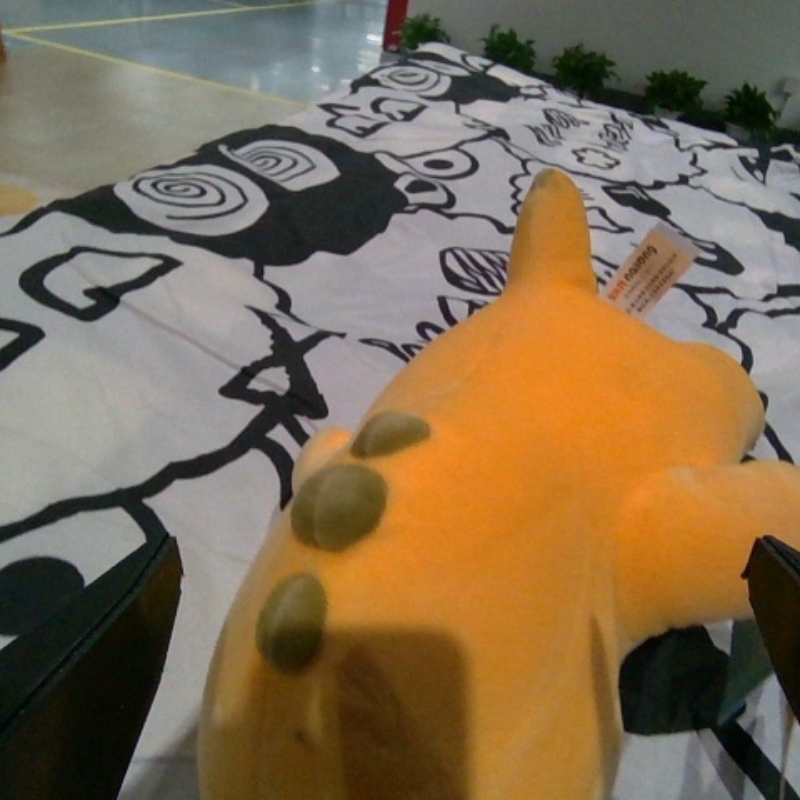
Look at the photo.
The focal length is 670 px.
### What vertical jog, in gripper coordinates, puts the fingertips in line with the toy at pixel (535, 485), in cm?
In the tool frame, the vertical correction needed to align with the toy at pixel (535, 485) is 2.9cm down.

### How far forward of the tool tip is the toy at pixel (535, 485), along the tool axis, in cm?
5.6cm forward.

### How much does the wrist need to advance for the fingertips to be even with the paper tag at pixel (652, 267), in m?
Estimated 0.178m.

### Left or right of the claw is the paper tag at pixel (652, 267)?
I'd say right.

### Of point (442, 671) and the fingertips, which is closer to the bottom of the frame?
Point (442, 671) is nearer the bottom of the frame than the fingertips.

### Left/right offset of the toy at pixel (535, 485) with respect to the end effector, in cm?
For the toy at pixel (535, 485): 2.4cm to the right.

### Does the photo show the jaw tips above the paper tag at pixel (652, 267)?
No.

